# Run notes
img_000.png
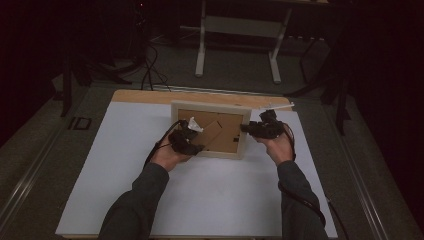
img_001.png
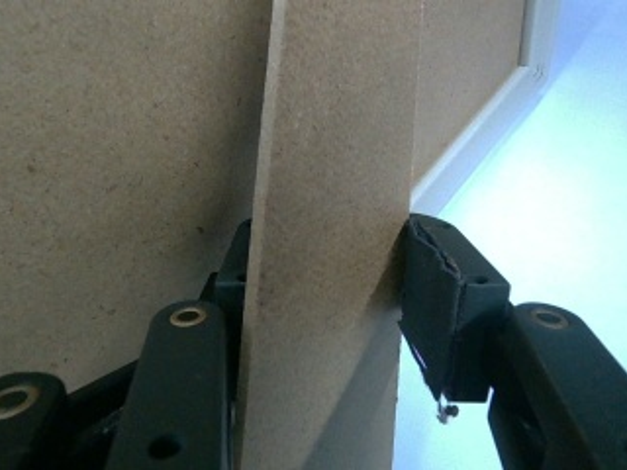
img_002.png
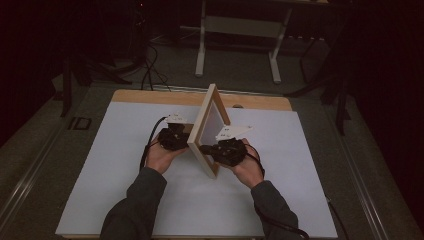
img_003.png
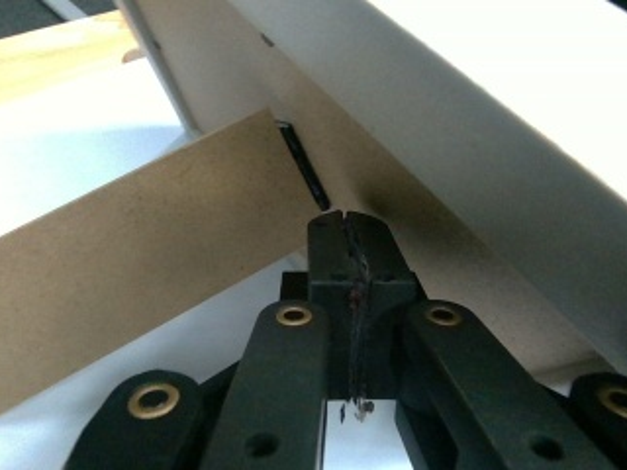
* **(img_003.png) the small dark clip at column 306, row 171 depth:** 0.167 meters
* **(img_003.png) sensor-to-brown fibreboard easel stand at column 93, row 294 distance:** 0.155 meters
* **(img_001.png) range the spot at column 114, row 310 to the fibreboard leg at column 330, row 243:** 0.061 meters
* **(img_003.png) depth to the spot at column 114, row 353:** 0.192 meters
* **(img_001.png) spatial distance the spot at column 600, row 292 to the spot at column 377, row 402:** 0.130 meters
